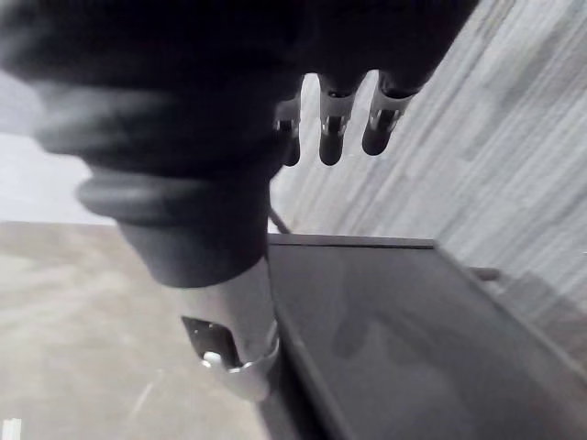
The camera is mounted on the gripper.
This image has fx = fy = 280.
Estimate depth: the spot at (222, 355). (Unit: meters)
Answer:
About 0.078 metres from the camera.
How much further from the camera does the spot at (330, 121) appear to be than the spot at (102, 117)? (Unit: meters)
Answer:
About 0.099 metres further away.
Could you check which is nearer to the camera, the spot at (240, 297) or the spot at (321, 335)?
Answer:
The spot at (240, 297), by the look of it.
What distance is the spot at (270, 253) from the camera at? (Unit: meters)
Answer:
Around 0.170 metres.
camera to the spot at (257, 407) distance pls
(Unit: meters)
Answer:
About 0.098 metres.
